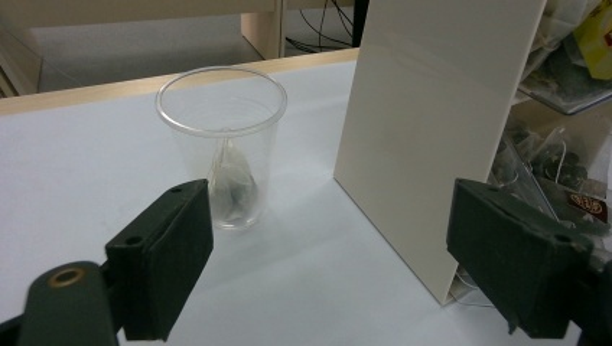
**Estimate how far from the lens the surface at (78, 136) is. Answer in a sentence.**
From where the picture was taken, the surface at (78, 136) is about 27.7cm away.

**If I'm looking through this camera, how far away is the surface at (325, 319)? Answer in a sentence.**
The distance between the camera and the surface at (325, 319) comes out to 18.4cm.

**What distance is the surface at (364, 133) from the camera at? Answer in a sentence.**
The surface at (364, 133) lies at roughly 21.2cm from the camera.

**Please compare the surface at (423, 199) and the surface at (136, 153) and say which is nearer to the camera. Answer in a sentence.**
Measured from the camera, the closer of the surface at (423, 199) and the surface at (136, 153) is the surface at (423, 199).

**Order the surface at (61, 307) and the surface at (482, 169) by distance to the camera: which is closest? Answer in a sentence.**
The nearer to the camera, of the surface at (61, 307) and the surface at (482, 169), is the surface at (61, 307).

